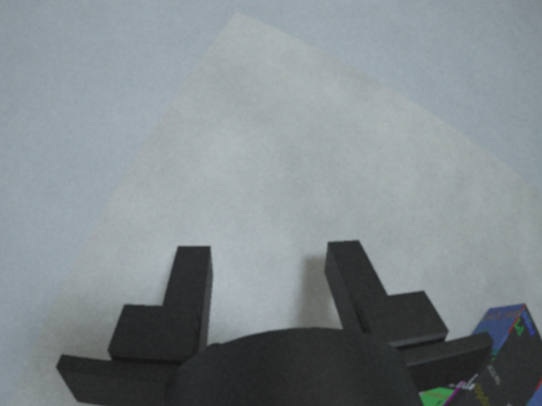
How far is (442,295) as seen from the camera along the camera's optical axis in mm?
180

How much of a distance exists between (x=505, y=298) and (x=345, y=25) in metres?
0.222

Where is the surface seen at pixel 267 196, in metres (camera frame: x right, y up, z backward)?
(-0.002, 0.003, -0.171)

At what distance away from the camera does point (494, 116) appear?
248 millimetres

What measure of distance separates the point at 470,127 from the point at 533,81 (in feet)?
0.561

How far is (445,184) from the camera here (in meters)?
0.205

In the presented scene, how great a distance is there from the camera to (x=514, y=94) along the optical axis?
272mm

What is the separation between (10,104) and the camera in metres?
0.149

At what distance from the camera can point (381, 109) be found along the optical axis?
209 millimetres

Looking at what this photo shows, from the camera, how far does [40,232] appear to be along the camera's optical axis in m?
0.137

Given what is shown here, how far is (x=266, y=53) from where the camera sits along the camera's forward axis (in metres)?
0.199

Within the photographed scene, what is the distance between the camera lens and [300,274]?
0.163 metres

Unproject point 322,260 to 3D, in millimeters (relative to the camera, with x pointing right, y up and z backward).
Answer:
(25, -28, -168)

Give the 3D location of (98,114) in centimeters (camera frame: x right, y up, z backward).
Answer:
(-8.9, 4.5, -16.2)

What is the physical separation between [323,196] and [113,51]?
144 millimetres
